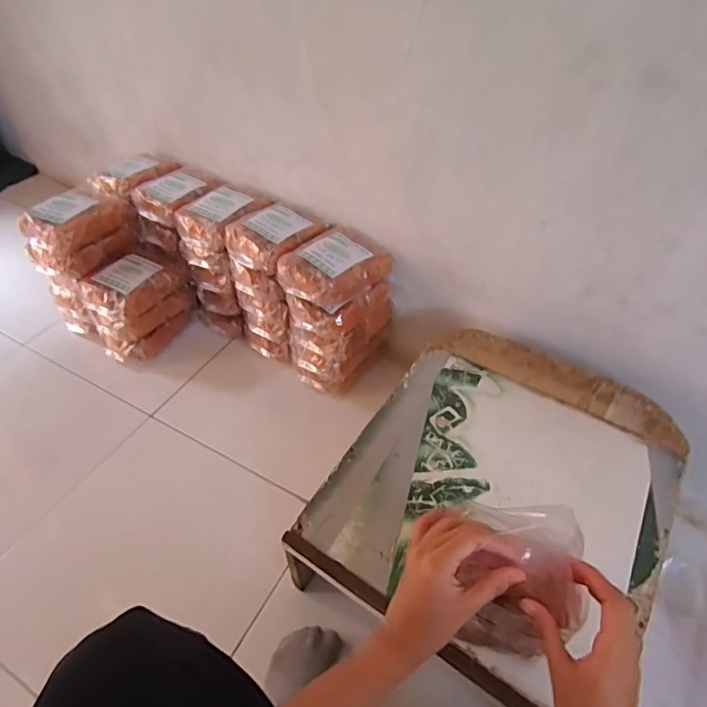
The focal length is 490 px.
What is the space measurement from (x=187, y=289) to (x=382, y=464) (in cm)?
64.6

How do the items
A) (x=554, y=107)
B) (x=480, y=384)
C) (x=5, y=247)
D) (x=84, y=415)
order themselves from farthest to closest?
(x=5, y=247)
(x=84, y=415)
(x=480, y=384)
(x=554, y=107)

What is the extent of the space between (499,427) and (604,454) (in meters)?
0.142

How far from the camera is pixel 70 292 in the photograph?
3.288 ft

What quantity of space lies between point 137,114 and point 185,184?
280 mm

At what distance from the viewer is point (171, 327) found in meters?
1.070

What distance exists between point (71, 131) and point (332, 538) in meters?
1.467

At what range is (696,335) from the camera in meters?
0.635

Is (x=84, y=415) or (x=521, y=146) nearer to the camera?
(x=521, y=146)

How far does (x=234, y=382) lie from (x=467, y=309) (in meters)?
0.506

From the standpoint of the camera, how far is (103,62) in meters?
1.144

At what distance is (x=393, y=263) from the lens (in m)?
0.896

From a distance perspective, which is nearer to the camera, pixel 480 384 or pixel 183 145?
pixel 480 384

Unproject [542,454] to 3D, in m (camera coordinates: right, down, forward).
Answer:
(0.264, 0.141, 0.689)

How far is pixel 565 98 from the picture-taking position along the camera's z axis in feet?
1.871

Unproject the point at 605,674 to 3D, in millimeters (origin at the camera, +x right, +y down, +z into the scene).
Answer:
(173, 220, 347)

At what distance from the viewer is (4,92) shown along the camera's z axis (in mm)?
1577

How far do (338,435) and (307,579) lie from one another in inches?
12.18

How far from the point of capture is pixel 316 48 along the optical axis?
0.750 m

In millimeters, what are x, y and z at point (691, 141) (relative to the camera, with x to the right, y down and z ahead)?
(365, -229, 520)

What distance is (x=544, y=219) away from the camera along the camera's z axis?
0.677m

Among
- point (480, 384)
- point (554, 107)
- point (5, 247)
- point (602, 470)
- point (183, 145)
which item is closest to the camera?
point (554, 107)

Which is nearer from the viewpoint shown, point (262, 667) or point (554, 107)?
point (554, 107)
